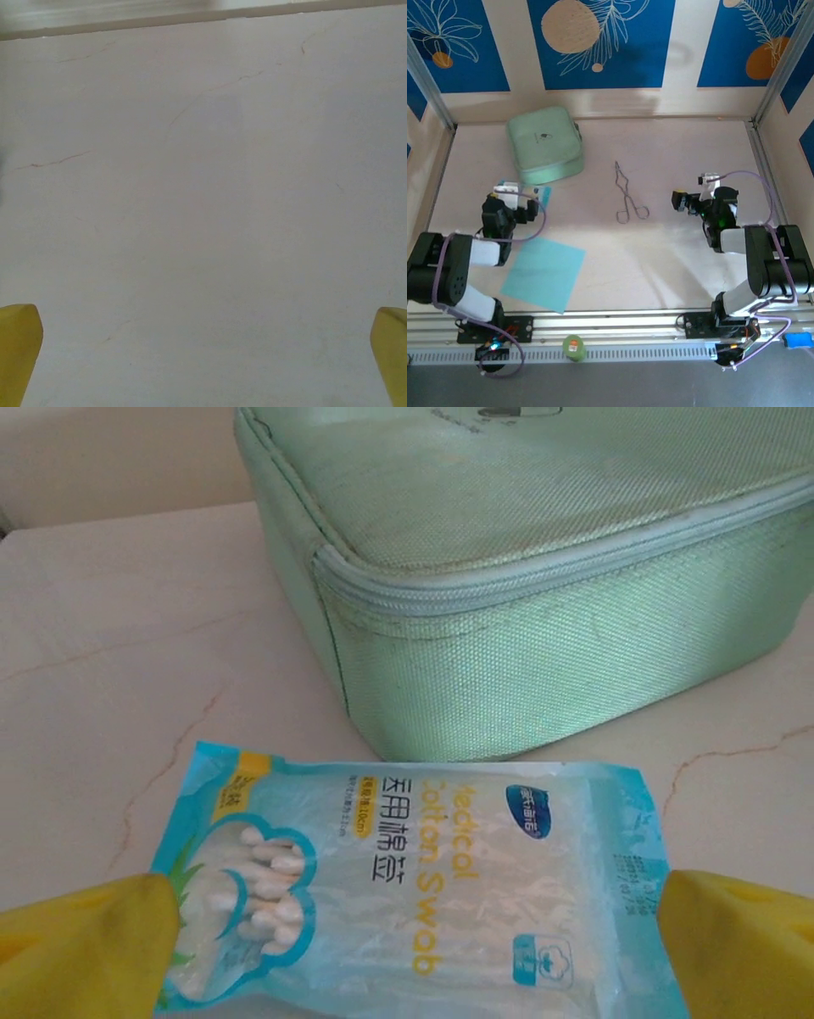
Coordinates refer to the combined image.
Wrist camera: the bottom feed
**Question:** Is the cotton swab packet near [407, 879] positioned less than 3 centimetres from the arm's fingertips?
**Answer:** Nope.

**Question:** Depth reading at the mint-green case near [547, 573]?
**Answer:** 14.6 centimetres.

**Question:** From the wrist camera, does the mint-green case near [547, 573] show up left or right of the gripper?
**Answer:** Right.

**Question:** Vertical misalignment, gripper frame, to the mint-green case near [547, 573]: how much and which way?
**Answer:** Up 4.5 centimetres.

